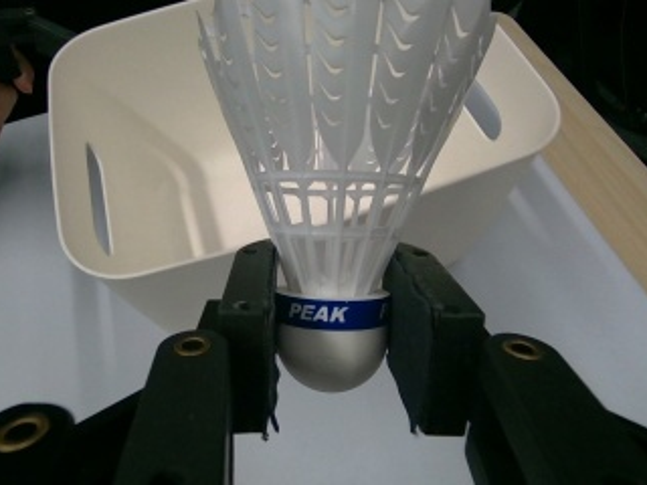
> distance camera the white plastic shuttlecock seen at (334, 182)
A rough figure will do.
8 cm
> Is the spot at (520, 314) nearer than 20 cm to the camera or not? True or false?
false
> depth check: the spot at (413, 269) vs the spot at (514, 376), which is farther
the spot at (413, 269)
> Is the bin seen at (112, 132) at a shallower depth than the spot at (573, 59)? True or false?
true
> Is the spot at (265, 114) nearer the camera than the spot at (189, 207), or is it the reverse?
the spot at (265, 114)
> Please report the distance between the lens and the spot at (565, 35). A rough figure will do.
132 cm
